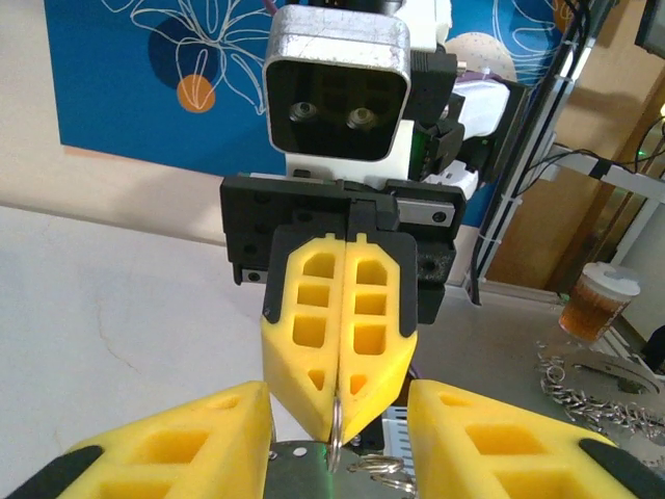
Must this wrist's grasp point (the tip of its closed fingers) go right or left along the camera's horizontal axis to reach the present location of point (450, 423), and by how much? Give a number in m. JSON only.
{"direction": "right", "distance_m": 0.018}

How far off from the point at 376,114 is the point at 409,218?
2.38 inches

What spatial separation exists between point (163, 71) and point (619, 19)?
0.807 metres

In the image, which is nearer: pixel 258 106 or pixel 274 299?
pixel 274 299

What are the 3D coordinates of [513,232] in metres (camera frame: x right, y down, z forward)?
(0.446, -0.041, 1.006)

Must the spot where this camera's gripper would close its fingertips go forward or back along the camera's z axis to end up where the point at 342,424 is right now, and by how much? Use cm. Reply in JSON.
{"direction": "forward", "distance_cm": 2.2}

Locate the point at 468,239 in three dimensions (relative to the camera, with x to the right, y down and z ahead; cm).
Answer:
(25.8, -1.8, 78.2)

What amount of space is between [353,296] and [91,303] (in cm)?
56.3

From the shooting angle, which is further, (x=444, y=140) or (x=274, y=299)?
(x=444, y=140)

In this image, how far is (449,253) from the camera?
0.180 meters

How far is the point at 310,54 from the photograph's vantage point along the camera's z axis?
0.351 feet

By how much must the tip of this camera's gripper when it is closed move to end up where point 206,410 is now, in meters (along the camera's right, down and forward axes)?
(-0.026, -0.004, -0.017)

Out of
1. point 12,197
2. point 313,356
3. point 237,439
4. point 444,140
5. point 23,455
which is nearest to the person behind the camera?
point 237,439

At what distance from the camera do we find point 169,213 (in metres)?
0.766

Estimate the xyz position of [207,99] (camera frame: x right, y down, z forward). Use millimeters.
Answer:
(-206, -245, 668)

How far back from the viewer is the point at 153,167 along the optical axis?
72.5 cm

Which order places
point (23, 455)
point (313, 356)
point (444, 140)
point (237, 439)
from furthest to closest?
point (23, 455) > point (444, 140) > point (313, 356) > point (237, 439)

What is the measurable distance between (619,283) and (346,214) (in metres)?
0.713

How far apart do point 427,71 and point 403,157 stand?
5.0 centimetres

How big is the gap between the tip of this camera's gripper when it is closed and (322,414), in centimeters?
2.6

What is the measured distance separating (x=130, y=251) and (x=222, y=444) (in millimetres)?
712

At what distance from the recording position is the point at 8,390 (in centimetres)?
43.8

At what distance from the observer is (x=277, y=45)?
0.356ft

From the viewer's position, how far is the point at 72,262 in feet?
2.092

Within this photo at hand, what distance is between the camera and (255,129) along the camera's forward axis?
0.690 m

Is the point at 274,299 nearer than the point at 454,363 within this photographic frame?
Yes

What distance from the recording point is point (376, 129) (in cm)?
12.9
